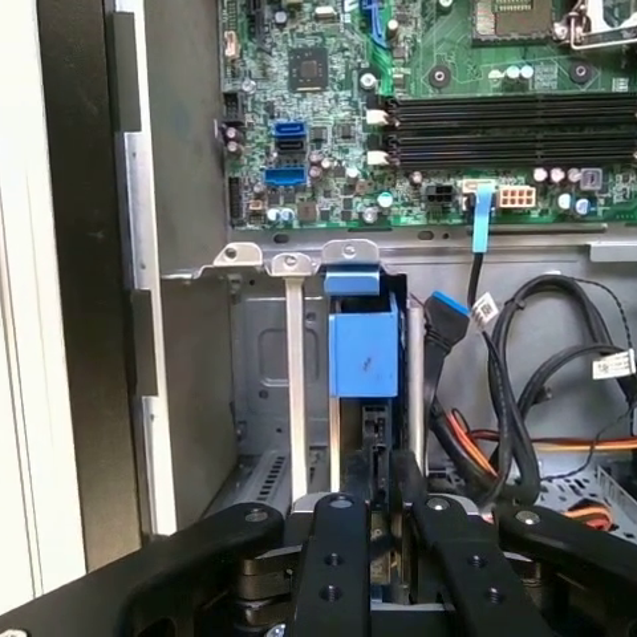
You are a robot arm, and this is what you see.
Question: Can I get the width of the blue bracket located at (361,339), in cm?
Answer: 2.2 centimeters

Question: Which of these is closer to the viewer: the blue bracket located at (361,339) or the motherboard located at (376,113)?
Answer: The blue bracket is nearer.

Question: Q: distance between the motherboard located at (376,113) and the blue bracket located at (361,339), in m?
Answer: Roughly 0.159 meters.

